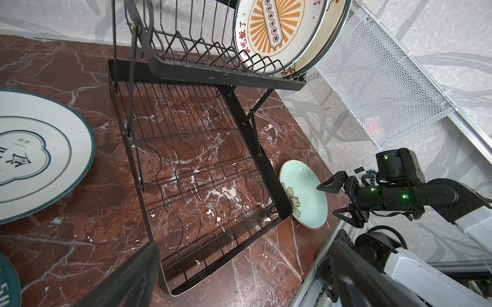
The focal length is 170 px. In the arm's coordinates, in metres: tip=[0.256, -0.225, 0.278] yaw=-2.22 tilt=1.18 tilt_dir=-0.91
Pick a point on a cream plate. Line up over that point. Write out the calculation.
Cream plate: at (47, 139)
Spot straight below the gripper: (159, 275)
Error right in the picture ≈ -0.222 m
Error up in the picture ≈ 0.170 m
Picture right, in the arm's axes = (cos(yaw), sin(yaw)) = (cos(-2.22), sin(-2.22)) = (-0.605, -0.797)
Picture up, in the arm's axes = (-sin(yaw), cos(yaw)) = (0.797, -0.605)
Move = error right × picture right + error up × picture up = -0.222 × (-0.605, -0.797) + 0.170 × (0.797, -0.605) = (0.270, 0.074) m
Goal = tip + move = (0.256, -0.225) + (0.270, 0.074) = (0.526, -0.151) m
Length of the move = √(0.270² + 0.074²) = 0.280 m
Already lined up (within 0.02 m)? 0.280 ≥ 0.02, so no
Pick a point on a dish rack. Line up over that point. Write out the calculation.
Dish rack: at (214, 200)
Spot straight below the gripper: (159, 275)
Error right in the picture ≈ 0.079 m
Error up in the picture ≈ 0.133 m
Picture right, in the arm's axes = (cos(yaw), sin(yaw)) = (cos(-2.22), sin(-2.22)) = (-0.605, -0.797)
Picture up, in the arm's axes = (-sin(yaw), cos(yaw)) = (0.797, -0.605)
Move = error right × picture right + error up × picture up = 0.079 × (-0.605, -0.797) + 0.133 × (0.797, -0.605) = (0.058, -0.143) m
Goal = tip + move = (0.256, -0.225) + (0.058, -0.143) = (0.314, -0.368) m
Length of the move = √(0.058² + (-0.143)²) = 0.154 m
Already lined up (within 0.02 m)? 0.154 ≥ 0.02, so no
